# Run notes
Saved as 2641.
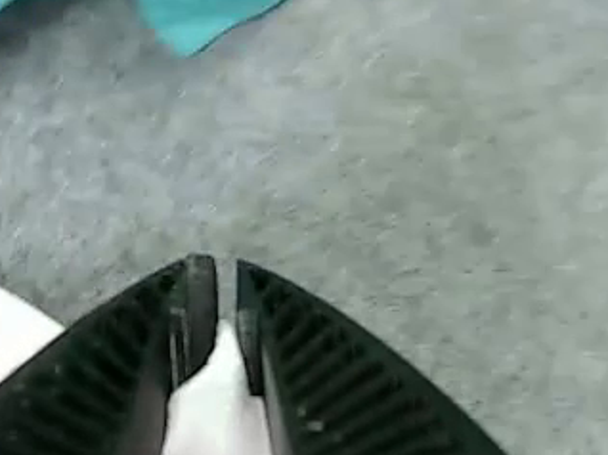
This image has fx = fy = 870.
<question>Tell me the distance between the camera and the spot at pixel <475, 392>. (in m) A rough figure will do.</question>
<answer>0.28m</answer>
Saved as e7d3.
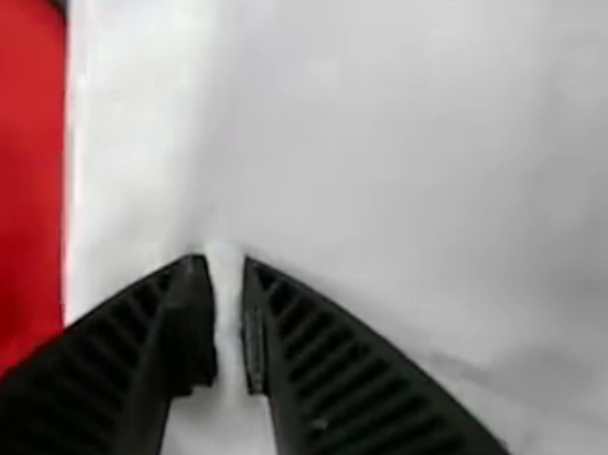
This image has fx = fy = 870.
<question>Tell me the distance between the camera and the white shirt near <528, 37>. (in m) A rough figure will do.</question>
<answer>0.12m</answer>
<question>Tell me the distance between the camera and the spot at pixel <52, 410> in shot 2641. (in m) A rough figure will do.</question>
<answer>0.10m</answer>
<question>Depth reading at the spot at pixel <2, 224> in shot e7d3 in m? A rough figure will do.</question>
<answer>0.13m</answer>
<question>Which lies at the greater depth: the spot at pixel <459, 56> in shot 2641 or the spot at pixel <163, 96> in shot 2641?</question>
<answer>The spot at pixel <459, 56> in shot 2641</answer>
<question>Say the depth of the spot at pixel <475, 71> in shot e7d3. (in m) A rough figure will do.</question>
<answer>0.12m</answer>
